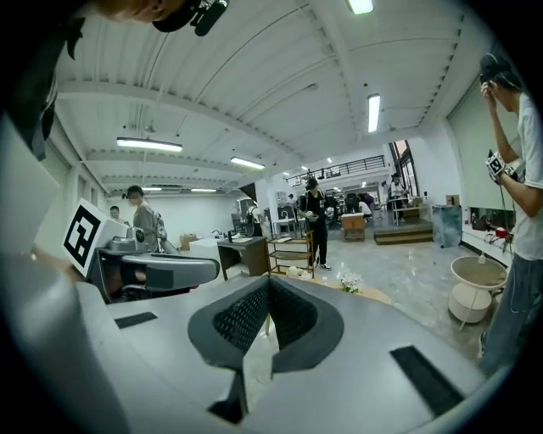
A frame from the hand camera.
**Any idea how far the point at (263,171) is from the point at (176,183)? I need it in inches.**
Measured in 3D, the distance from the point at (263,171) to the point at (176,183) is 136.0 in.

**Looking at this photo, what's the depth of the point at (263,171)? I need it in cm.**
From where the picture was taken, the point at (263,171) is about 503.7 cm away.

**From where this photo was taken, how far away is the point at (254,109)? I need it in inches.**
The point at (254,109) is at a depth of 70.4 in.

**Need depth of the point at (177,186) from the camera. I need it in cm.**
The estimated depth of the point at (177,186) from the camera is 468.5 cm.

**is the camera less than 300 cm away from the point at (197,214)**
no

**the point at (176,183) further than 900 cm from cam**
no

